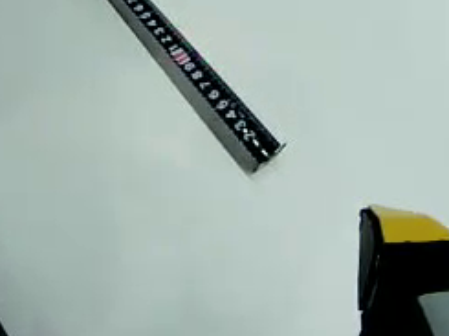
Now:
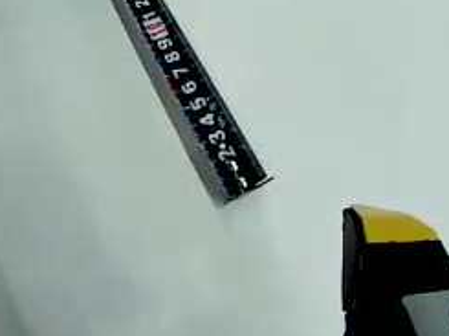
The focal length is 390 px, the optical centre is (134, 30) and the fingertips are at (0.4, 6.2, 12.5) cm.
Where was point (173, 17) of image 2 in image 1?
[192, 47]
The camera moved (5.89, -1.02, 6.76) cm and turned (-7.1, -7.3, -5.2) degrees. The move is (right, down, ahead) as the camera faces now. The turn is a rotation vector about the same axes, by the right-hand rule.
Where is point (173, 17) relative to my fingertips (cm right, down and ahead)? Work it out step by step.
Match in image 1: (192, 47)
Lens distortion: small
Without the rotation = (192, 47) rotated by (7.1, 7.3, 5.2) degrees = (245, 6)
Parallax in x = 245 − 173 = 72 px
Pixels from centre = 245 − 134 = 111 px
Depth = (focal length × move right − pixels from centre × move ahead) ÷ parallax = (390 × 5.89 − 111 × 6.76) ÷ 72 = (2297.1 − 750.36) ÷ 72 = 1546.74 ÷ 72 = 21.5 cm
Right of the camera = (x − centre x) × depth ÷ focal length = (173 − 134) × 21.5 ÷ 390 = 2.1 cm
Down from the camera = (y − centre y) × depth ÷ focal length = (17 − 30) × 21.5 ÷ 390 = -0.7 cm
Offset = (right, down, depth) − fingertips = (2.1, -0.7, 21.5) − (0.4, 6.2, 12.5) = (1.7, -6.9, 9.0) cm
Between the fingers? no
